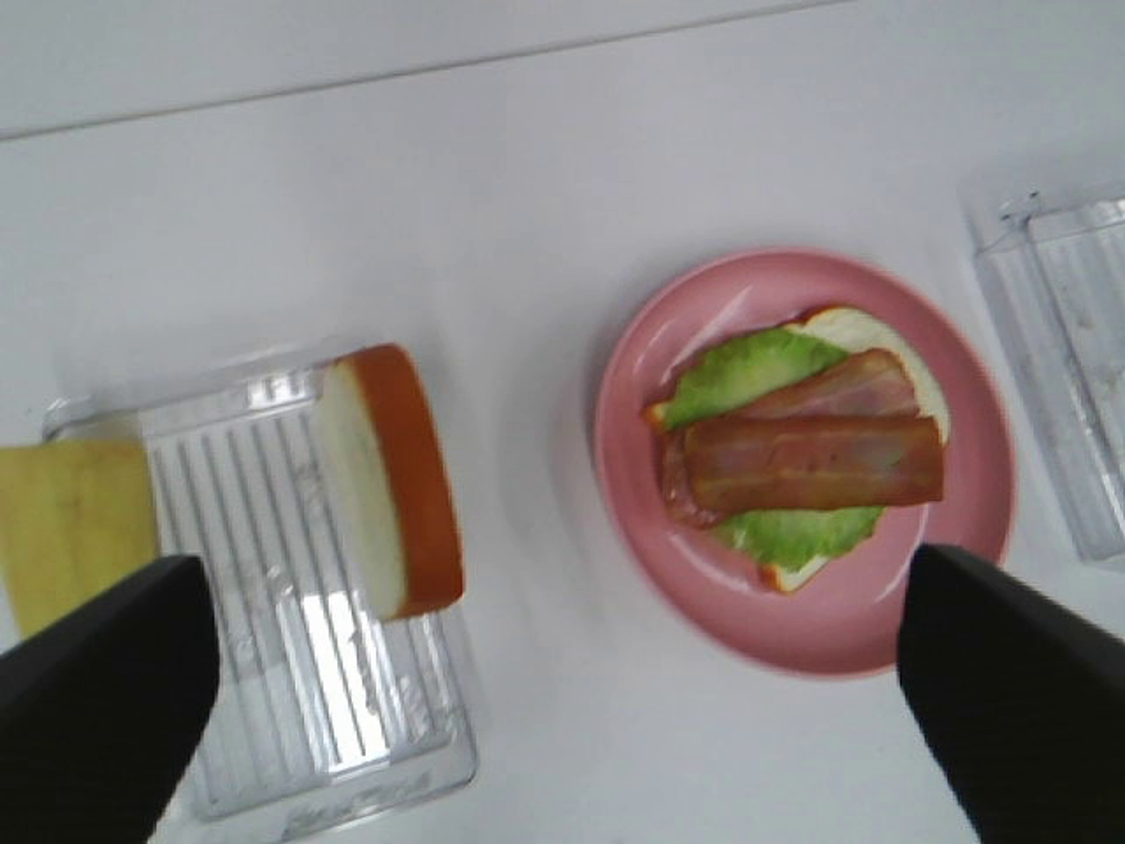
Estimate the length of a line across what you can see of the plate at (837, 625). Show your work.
Actual span ≈ 19.5 cm
Opposite edges: (661, 588), (941, 317)
Span in the image = sqrt((941 - 661)^2 + (588 - 317)^2) = 390 px
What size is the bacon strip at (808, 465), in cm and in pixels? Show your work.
Actual span ≈ 12.7 cm
Opposite edges: (684, 465), (941, 465)
Span in the image = 941 - 684 = 257 px
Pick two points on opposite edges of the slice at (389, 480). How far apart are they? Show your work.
Actual span ≈ 9.2 cm
Opposite edges: (358, 353), (422, 612)
Span in the image = sqrt((422 - 358)^2 + (612 - 353)^2) = 267 px
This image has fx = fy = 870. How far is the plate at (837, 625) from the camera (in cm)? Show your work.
Depth = focal length * actual span / span in the image = 870 * 19.5 / 390 = 43.5 cm
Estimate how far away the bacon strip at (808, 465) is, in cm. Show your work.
Depth = focal length * actual span / span in the image = 870 * 12.7 / 257 = 43.0 cm
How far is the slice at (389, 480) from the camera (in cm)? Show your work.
Depth = focal length * actual span / span in the image = 870 * 9.2 / 267 = 30.0 cm
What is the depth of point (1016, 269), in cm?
48.2
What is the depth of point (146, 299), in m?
0.414
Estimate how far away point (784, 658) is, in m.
0.405
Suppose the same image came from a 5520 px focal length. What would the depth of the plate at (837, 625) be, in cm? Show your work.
Depth = focal length * actual span / span in the image = 5520 * 19.5 / 390 = 276.0 cm
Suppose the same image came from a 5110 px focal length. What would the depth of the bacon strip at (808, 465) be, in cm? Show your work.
Depth = focal length * actual span / span in the image = 5110 * 12.7 / 257 = 252.5 cm
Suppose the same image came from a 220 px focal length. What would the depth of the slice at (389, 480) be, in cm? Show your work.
Depth = focal length * actual span / span in the image = 220 * 9.2 / 267 = 7.6 cm
